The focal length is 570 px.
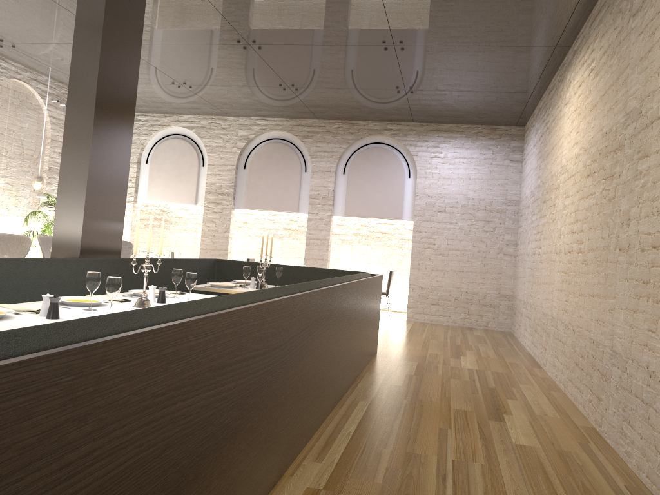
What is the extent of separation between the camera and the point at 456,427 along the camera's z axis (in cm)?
425

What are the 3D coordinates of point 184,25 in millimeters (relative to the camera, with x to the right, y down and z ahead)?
(-1807, -2451, 7067)

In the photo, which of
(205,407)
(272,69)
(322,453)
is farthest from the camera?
(272,69)

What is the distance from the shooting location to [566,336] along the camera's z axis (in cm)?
585

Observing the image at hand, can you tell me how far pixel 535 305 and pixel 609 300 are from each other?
366 cm

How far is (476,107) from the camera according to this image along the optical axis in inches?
384

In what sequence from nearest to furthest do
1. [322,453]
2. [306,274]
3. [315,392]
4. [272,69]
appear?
[322,453], [315,392], [306,274], [272,69]

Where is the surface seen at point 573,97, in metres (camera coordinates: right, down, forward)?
(2.72, -1.41, 6.37)

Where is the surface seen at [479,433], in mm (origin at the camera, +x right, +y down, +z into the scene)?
(1091, 1528, 4158)

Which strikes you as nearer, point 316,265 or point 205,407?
point 205,407

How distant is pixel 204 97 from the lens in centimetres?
1054

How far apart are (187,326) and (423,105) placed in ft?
28.4

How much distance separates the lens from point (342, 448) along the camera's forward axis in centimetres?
360

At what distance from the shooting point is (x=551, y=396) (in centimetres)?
553

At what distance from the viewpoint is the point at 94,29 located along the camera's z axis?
5.57m

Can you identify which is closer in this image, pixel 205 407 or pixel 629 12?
pixel 205 407

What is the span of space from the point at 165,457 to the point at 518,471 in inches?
98.8

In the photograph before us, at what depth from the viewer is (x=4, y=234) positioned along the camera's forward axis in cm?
805

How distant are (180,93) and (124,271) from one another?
19.0 ft

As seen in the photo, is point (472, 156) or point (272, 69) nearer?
point (272, 69)

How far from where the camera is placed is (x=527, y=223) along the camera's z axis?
9.46 meters

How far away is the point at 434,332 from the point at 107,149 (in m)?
6.08

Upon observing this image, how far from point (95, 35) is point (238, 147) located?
6.38 meters
